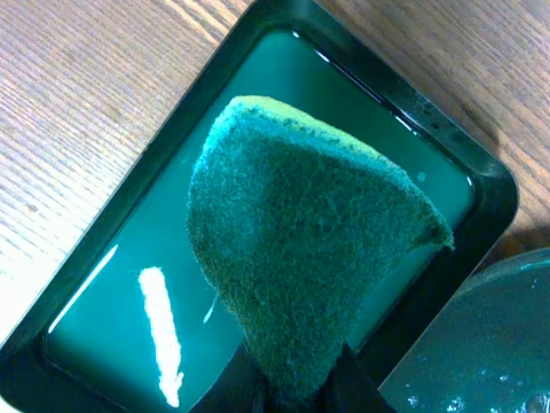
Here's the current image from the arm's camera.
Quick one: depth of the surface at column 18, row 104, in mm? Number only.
230
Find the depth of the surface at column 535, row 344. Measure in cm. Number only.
26.4
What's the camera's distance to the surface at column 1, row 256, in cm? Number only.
24.0
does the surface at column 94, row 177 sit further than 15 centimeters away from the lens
Yes
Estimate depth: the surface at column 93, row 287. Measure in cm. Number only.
24.3
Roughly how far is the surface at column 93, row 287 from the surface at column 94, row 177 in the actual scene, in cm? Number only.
7.0
